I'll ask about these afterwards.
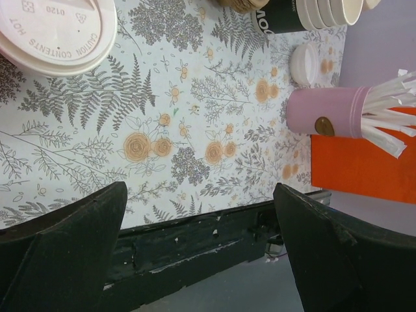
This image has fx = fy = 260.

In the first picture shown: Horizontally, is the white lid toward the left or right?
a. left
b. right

b.

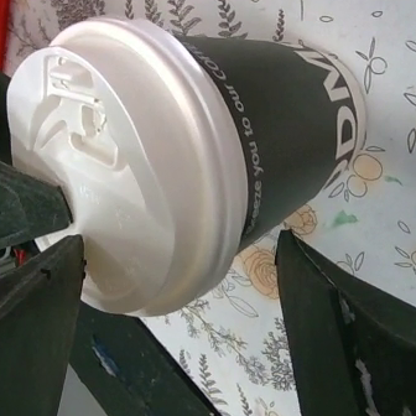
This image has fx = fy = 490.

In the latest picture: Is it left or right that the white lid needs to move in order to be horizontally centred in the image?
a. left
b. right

b.

